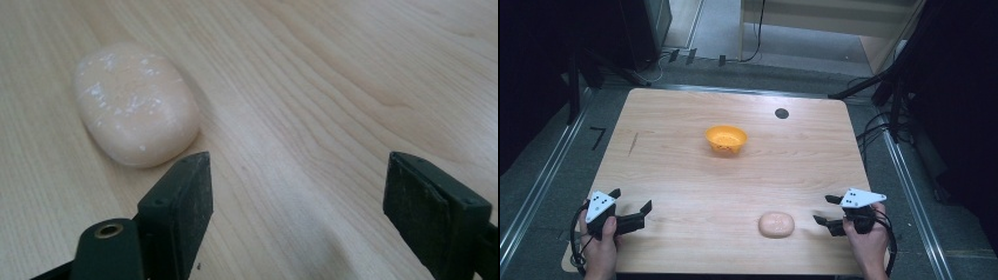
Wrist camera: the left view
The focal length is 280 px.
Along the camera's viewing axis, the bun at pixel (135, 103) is 14.6 cm out.
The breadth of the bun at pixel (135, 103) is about 5.7 cm.
